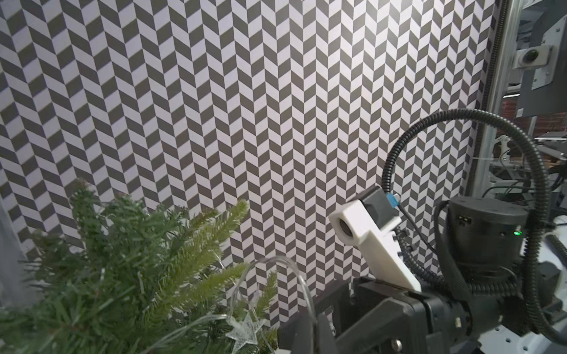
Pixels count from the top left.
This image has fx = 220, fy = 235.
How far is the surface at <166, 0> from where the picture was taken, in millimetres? 400 millimetres.
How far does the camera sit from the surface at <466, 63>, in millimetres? 517 millimetres.
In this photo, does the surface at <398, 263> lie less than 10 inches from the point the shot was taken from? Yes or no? Yes.
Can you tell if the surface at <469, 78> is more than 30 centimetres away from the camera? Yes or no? Yes.
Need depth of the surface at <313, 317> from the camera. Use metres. 0.083 metres.
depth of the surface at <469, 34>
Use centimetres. 50.0 centimetres.
